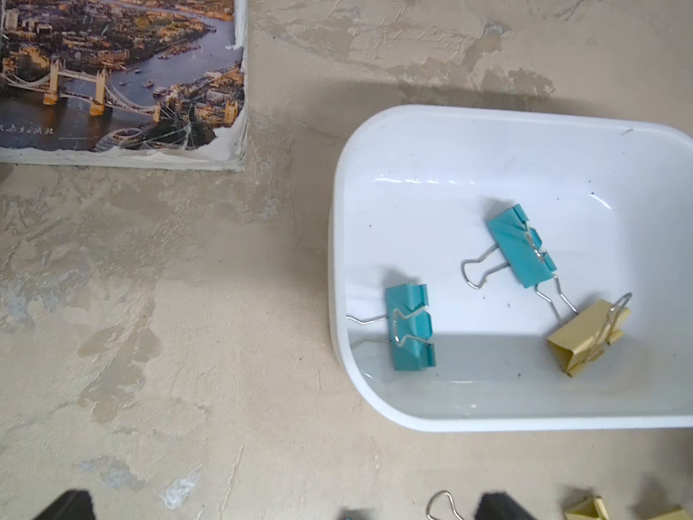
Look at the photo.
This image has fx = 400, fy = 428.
Input: To line up with the yellow clip seen at column 584, row 337, should the gripper sidestep left or right?
Output: right
Input: Reply with right or left: which side of the blue binder clip seen at column 412, row 350 is the yellow clip seen at column 584, row 337 on in the image?
Output: right
Input: Would a 0.11 m advance of the gripper leave its fingertips short of the spot where they're even with the yellow clip seen at column 584, row 337?
Output: yep
